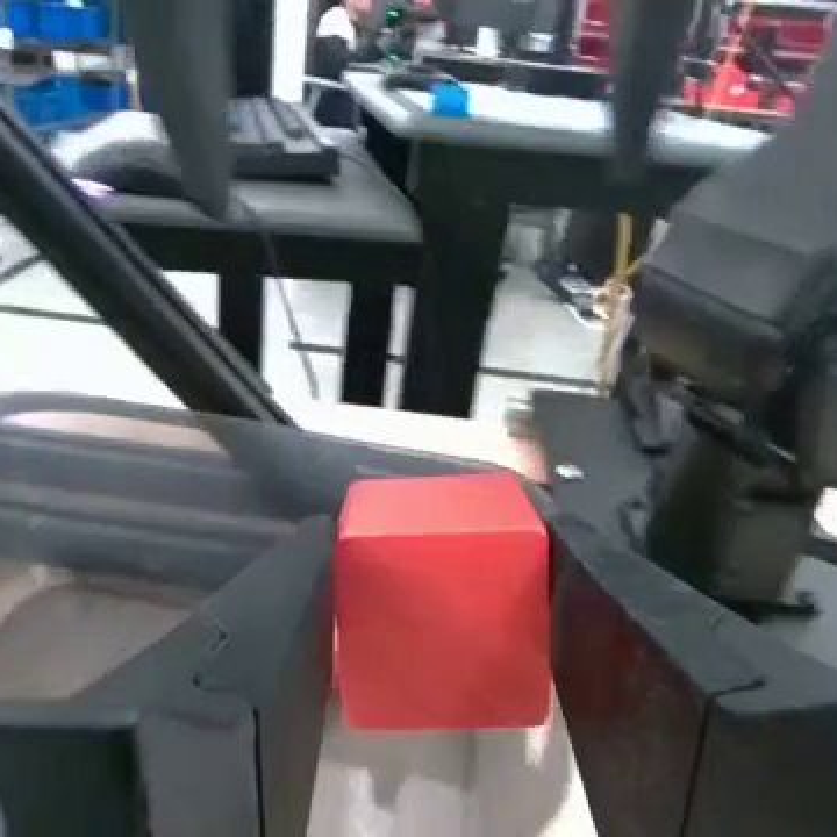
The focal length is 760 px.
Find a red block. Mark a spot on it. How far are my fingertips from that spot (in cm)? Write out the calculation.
Where the fingertips would meet: at (431, 553), depth ≈ 10.9 cm
Red block: at (445, 545), depth ≈ 10.1 cm
Forward = object depth − fingertip depth = 10.1 − 10.9 = -0.8 cm
Right of the fingertips ≈ 0.1 cm
Down from the fingertips ≈ -0.2 cm
Total distance = √(forward² + right² + down²) = √((-0.8)² + 0.1² + (-0.2)²) = 0.8 cm
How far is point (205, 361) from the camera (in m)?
0.258
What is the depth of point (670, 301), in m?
0.257
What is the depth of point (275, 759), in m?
0.073
